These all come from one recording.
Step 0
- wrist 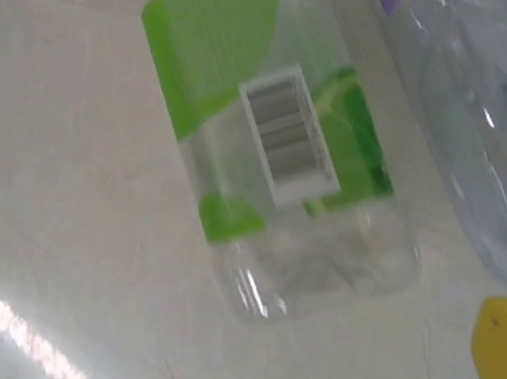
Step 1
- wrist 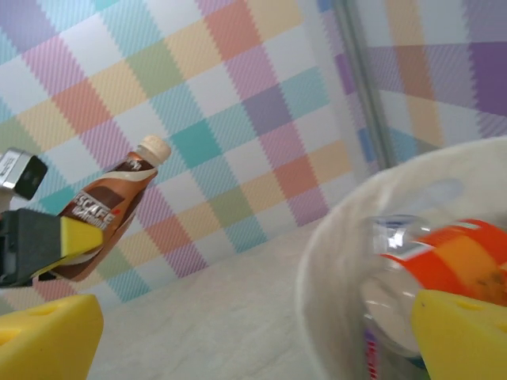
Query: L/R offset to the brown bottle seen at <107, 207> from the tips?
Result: It's 14.1 cm left.
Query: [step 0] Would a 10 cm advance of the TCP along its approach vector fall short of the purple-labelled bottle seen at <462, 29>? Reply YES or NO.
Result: NO.
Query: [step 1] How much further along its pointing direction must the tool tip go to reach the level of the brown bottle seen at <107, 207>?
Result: Close to 19.6 cm.
